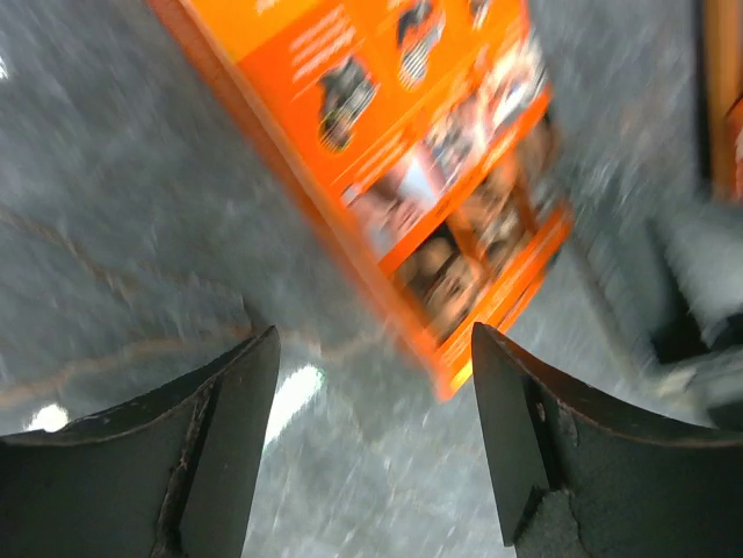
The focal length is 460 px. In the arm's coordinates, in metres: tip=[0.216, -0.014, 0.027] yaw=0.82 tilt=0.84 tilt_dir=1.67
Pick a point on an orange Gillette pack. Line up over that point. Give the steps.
Orange Gillette pack: pixel (396, 113)
Spot straight below the gripper: (336, 317)
Gap right in the image ≈ 0.007 m
Gap up in the image ≈ 0.069 m
Image right, in the arm's axes = (cos(yaw), sin(yaw)) = (cos(0.82), sin(0.82)) = (0.682, 0.731)
Image up, in the arm's axes = (-sin(yaw), cos(yaw)) = (-0.731, 0.682)
Move = gap right * image right + gap up * image up = 0.007 * (0.682, 0.731) + 0.069 * (-0.731, 0.682) = (-0.046, 0.052) m
Target = tip + move = (0.216, -0.014) + (-0.046, 0.052) = (0.170, 0.038) m
Distance to move = sqrt((-0.046)^2 + 0.052^2) = 0.069 m
Already lined up (within 0.02 m)? 0.069 >= 0.02, so no
